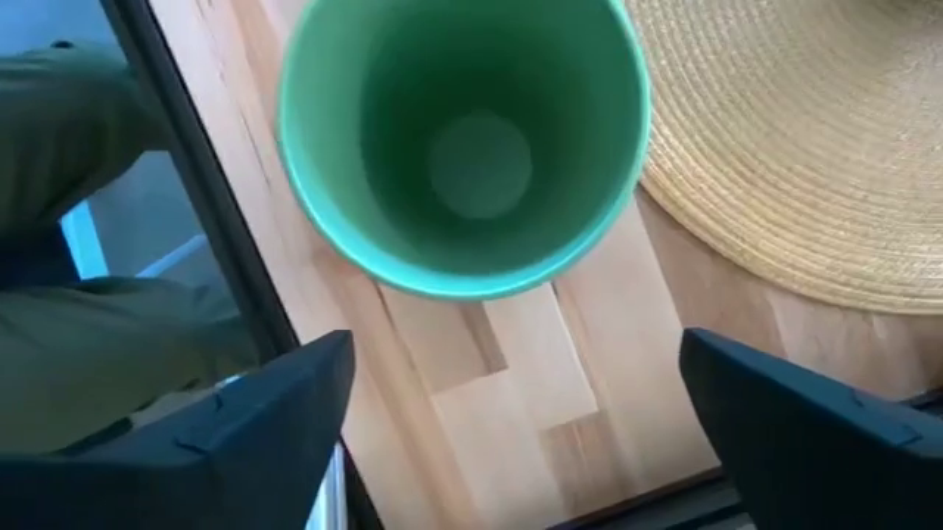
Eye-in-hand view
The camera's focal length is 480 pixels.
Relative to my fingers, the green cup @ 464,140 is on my left.
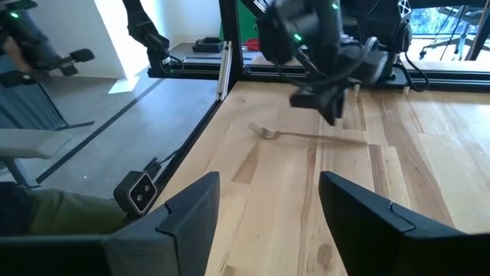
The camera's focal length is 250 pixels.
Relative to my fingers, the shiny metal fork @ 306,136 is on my right.
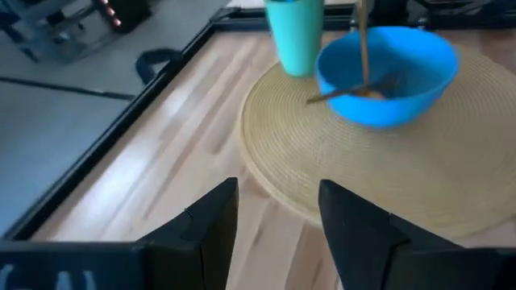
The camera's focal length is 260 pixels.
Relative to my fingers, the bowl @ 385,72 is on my right.
